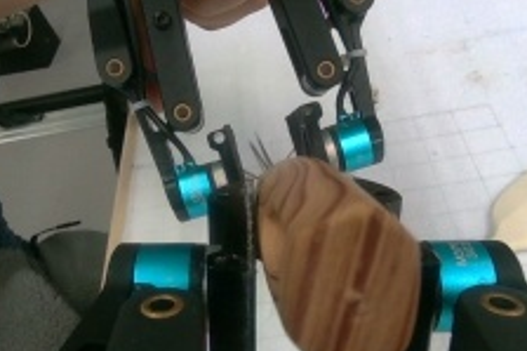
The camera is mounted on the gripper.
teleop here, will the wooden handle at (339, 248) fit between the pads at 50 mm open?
Yes.
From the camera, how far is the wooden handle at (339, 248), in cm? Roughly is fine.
I'd say 7 cm.
